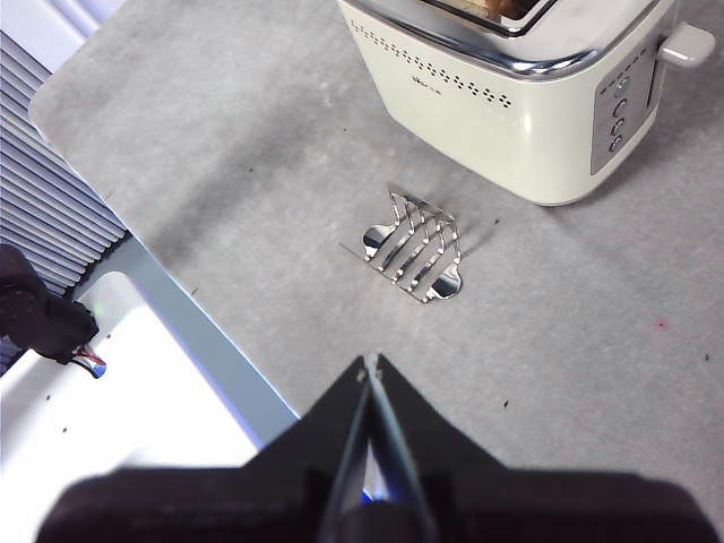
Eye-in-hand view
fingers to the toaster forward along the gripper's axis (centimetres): 23.3
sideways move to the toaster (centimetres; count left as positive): -10.3
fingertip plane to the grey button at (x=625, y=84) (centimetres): 25.5
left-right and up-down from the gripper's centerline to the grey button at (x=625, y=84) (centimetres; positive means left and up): (-16.7, 6.4)
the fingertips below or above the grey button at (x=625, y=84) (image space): below
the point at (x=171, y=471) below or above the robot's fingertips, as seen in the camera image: below
